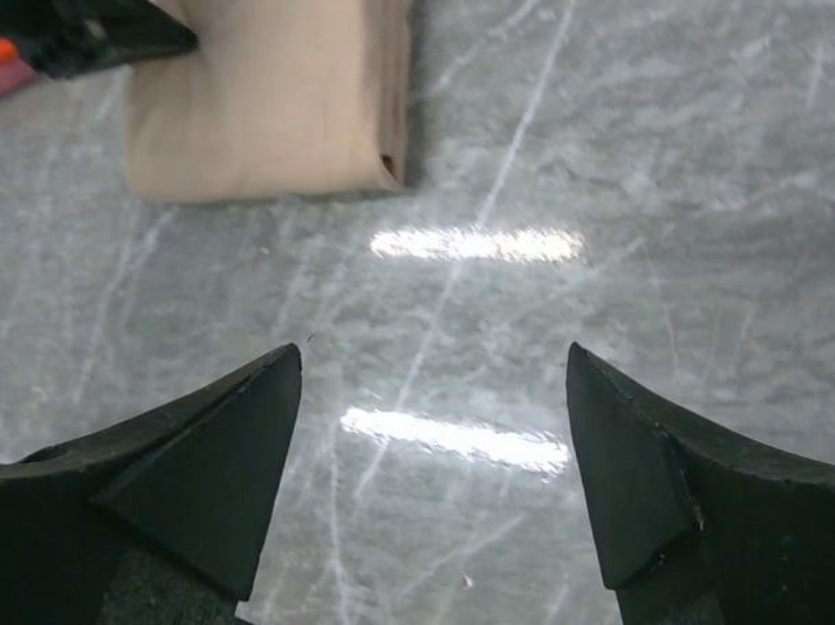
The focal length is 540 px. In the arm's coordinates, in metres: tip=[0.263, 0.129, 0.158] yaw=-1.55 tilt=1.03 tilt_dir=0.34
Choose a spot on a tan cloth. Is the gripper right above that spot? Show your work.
Tan cloth: at (288, 103)
Spot straight below the gripper: (570, 348)
Error right in the picture ≈ -0.161 m
Error up in the picture ≈ 0.146 m
Picture right, in the arm's axes = (cos(yaw), sin(yaw)) = (cos(-1.55), sin(-1.55)) = (0.021, -1.000)
Picture up, in the arm's axes = (-sin(yaw), cos(yaw)) = (1.000, 0.021)
Move = error right × picture right + error up × picture up = -0.161 × (0.021, -1.000) + 0.146 × (1.000, 0.021) = (0.143, 0.164) m
Goal = tip + move = (0.263, 0.129) + (0.143, 0.164) = (0.406, 0.293) m
Length of the move = √(0.143² + 0.164²) = 0.218 m
Lined up (within 0.02 m)? 0.218 ≥ 0.02, so no
